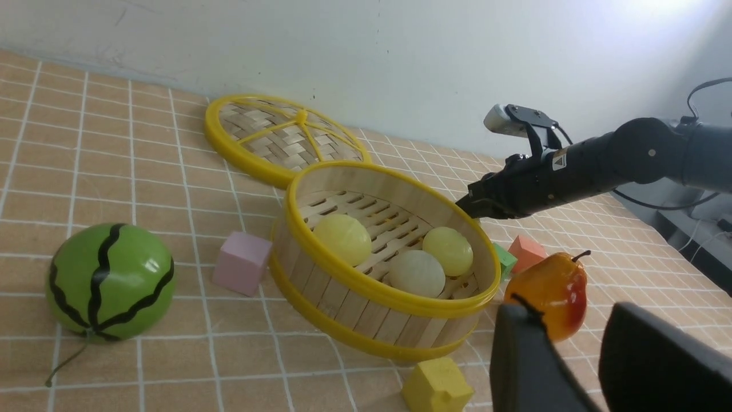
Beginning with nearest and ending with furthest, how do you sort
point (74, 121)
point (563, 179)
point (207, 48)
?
point (563, 179) → point (74, 121) → point (207, 48)

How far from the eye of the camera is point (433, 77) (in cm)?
85.1

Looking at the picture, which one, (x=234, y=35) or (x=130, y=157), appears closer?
(x=130, y=157)

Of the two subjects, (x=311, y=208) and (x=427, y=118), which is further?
(x=427, y=118)

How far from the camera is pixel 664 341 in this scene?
0.098m

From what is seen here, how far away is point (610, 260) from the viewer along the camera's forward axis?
2.641 feet

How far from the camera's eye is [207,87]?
0.726m

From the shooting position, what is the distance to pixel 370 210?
57.5cm

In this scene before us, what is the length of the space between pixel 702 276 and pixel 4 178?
101.5 centimetres

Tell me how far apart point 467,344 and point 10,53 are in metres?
0.620

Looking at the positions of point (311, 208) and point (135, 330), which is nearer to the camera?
point (135, 330)

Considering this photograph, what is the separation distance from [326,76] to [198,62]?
0.184 meters

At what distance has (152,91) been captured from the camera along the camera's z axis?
0.675 m

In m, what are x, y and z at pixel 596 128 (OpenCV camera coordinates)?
(0.469, -0.173, 1.071)

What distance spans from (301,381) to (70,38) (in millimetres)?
523

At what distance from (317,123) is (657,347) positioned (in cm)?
64.4

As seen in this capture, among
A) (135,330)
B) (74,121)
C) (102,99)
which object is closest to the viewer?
(135,330)

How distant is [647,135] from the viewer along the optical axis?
0.449 metres

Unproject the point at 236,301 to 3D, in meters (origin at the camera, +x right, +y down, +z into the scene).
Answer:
(-0.108, 0.072, 0.420)

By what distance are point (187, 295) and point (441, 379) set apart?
0.206 metres

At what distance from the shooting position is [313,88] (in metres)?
0.785

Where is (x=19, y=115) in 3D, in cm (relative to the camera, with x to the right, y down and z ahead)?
(-34.9, -9.6, 51.6)

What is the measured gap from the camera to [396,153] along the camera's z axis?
0.823 m
